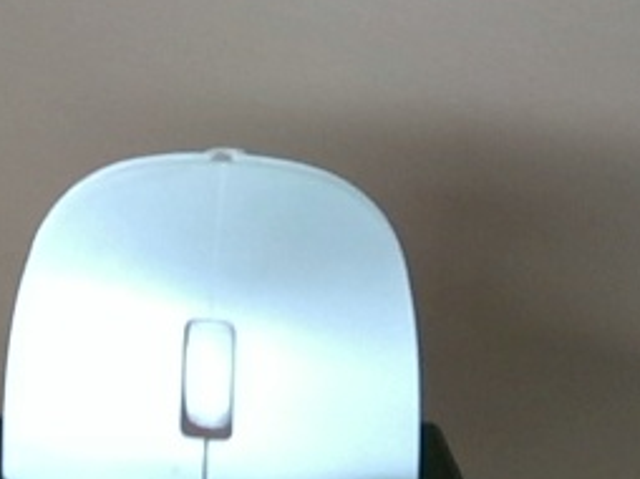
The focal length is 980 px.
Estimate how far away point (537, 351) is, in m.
0.298
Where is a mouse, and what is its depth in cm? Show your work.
Location: (207, 465)
Edges: (3, 421), (419, 421)
Apparent size = 419 − 3 = 416 px
Physical size ≈ 6.1 cm
Distance = focal length × physical size ÷ apparent size = 980 × 6.1 ÷ 416 = 14.4 cm
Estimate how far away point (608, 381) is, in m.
0.296
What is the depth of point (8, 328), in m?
0.328
